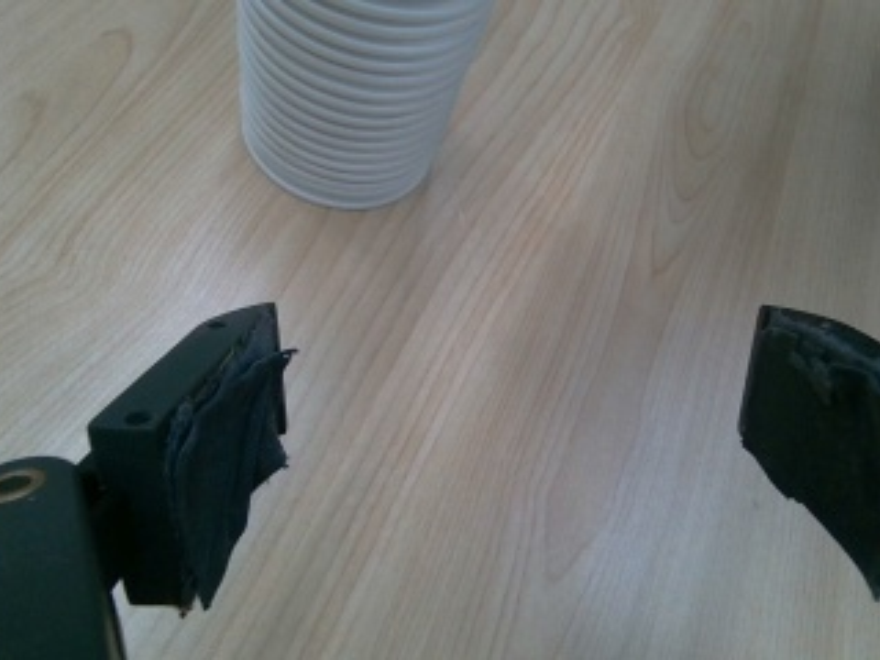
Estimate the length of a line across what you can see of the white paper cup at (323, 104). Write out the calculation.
Real size ≈ 6.9 cm
Edges: (240, 104), (452, 104)
Size in the image = 452 − 240 = 212 px
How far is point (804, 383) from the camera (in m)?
0.07
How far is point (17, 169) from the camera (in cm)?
18.7
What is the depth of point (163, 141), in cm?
20.6
